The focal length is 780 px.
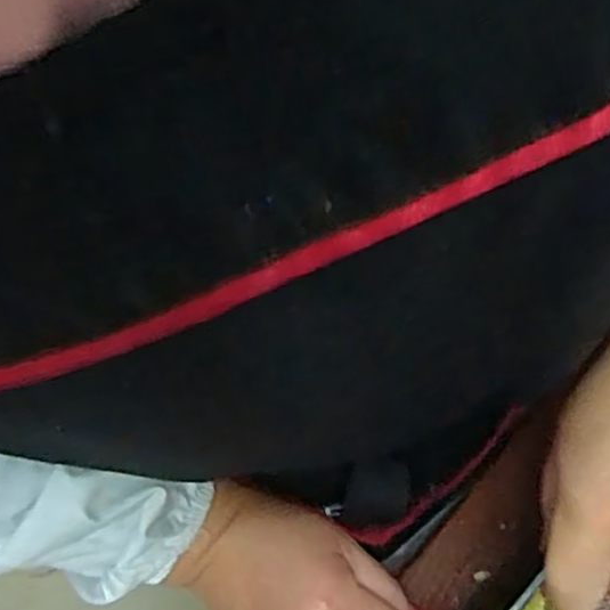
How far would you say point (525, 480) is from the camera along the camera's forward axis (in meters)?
0.392

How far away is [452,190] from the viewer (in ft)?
0.496

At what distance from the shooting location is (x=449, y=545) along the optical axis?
39.5 centimetres

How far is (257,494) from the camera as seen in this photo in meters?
0.370

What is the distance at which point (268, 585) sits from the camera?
333mm

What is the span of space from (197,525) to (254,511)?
28 millimetres

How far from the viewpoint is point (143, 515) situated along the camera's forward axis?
1.052 feet

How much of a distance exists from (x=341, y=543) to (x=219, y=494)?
0.207 feet

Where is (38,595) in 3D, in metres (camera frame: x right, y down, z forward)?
(-0.433, 0.474, 1.223)

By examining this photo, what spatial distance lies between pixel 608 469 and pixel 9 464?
0.227m

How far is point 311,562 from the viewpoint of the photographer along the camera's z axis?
0.341m

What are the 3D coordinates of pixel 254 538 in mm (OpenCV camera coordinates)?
(-23, 108, 347)

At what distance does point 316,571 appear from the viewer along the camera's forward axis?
337mm

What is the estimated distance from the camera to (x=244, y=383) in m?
0.314

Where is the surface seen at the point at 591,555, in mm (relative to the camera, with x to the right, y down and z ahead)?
(111, 97, 283)
